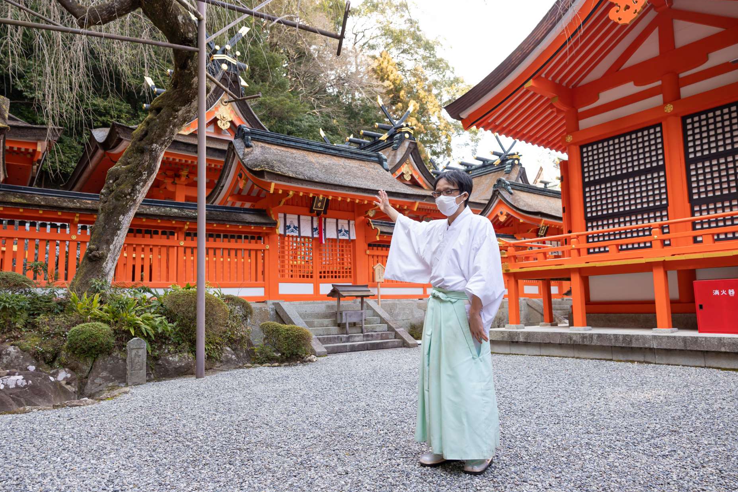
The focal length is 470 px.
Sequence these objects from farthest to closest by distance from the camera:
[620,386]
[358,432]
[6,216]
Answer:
1. [6,216]
2. [620,386]
3. [358,432]

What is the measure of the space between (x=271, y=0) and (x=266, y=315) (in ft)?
19.4

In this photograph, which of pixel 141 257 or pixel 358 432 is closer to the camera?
pixel 358 432

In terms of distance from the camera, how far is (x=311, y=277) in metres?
10.7

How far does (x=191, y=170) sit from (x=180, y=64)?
7.24 metres

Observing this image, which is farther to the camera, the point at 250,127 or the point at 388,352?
the point at 250,127

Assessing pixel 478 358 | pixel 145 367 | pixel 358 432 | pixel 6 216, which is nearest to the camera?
pixel 478 358

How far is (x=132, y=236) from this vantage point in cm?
844

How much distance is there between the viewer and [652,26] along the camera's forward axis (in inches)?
294

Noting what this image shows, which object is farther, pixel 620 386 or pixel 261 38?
pixel 261 38

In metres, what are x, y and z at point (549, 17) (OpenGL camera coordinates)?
(2.59, 3.29, -6.82)

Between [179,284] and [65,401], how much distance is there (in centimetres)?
402

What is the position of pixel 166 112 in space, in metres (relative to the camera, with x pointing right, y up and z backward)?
(-2.82, 1.86, -6.59)

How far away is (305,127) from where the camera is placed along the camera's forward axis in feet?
72.0

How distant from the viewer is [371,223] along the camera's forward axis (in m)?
11.7

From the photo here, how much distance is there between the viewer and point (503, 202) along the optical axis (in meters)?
15.1

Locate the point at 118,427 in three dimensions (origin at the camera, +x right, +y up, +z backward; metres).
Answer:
(-1.94, -1.40, -3.66)

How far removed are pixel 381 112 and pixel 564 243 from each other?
1825 centimetres

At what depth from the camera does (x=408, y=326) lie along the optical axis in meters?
11.9

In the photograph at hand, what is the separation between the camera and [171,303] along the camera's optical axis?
643 cm

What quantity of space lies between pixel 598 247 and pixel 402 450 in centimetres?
661

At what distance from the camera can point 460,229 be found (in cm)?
276

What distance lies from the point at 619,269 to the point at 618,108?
289cm
